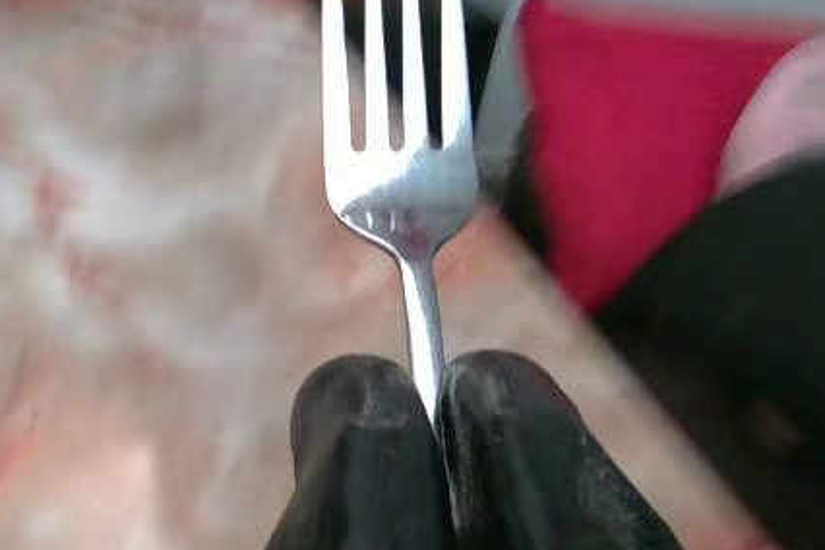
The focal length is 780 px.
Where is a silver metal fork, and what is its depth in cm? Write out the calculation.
Position in the image: (405, 196)
Endpoints: (326, 178), (475, 175)
Size in pixels = sqrt((475 - 326)^2 + (178 - 175)^2) = 149 px
True size: about 2.3 cm
Distance = focal length * true size / size in pixels = 780 * 2.3 / 149 = 12.0 cm
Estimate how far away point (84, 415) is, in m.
0.24
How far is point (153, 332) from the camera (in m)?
0.28
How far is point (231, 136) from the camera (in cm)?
39.5
